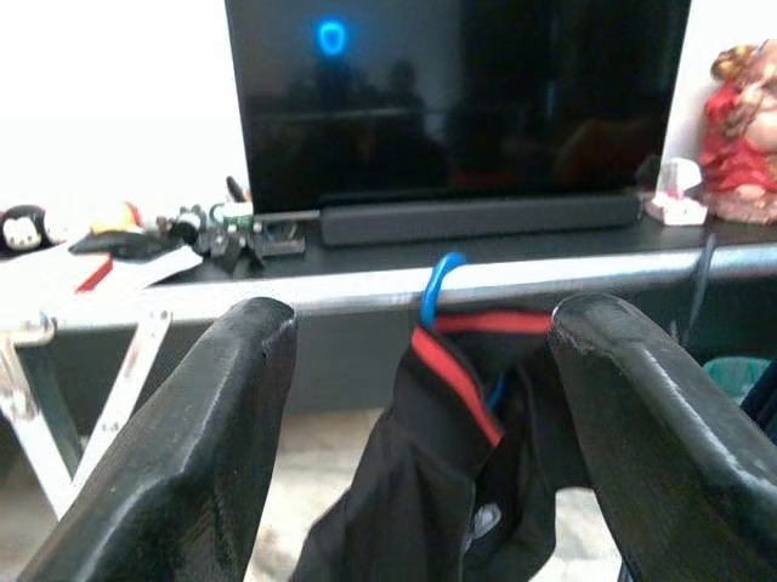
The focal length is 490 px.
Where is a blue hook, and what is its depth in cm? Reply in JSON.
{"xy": [452, 261], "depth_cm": 29.5}
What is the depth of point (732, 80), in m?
1.24
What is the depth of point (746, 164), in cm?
124.9
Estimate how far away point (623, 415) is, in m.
0.07
